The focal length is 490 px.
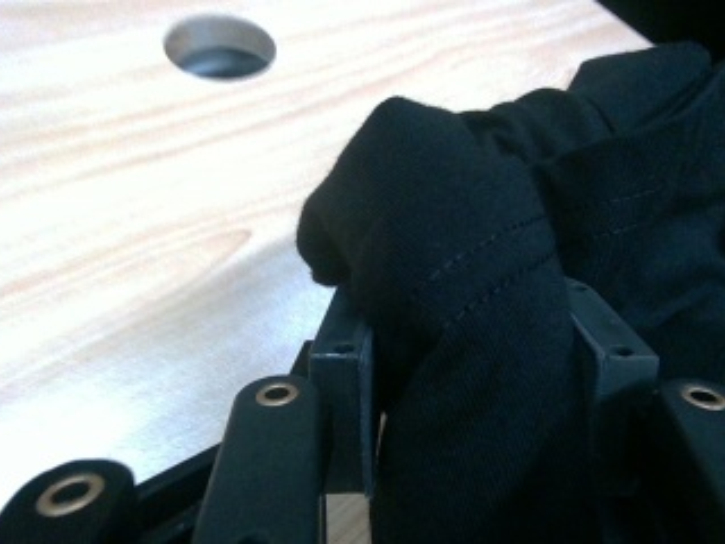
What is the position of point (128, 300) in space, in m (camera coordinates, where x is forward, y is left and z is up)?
(0.164, 0.074, -0.009)

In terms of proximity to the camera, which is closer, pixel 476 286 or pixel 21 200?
pixel 476 286

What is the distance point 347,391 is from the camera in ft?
0.23

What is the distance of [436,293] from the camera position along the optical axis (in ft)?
0.23

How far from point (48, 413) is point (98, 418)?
0.043 ft

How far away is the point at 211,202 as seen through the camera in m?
0.19

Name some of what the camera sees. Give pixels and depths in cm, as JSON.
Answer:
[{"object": "black cloth", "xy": [474, 261], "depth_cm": 7.2}]

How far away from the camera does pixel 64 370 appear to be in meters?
0.15

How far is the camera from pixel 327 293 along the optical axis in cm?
17.4

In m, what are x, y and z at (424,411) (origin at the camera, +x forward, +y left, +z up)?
(0.069, -0.009, -0.020)

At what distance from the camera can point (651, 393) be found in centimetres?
6.8

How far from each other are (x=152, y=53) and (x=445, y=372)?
22.2 centimetres

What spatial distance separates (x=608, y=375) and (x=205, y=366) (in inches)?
4.80

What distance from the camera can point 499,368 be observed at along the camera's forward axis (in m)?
0.07

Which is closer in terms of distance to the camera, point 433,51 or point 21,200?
point 21,200

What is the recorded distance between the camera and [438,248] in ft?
0.24

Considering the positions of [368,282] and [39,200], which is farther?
[39,200]

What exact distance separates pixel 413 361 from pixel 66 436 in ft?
0.38
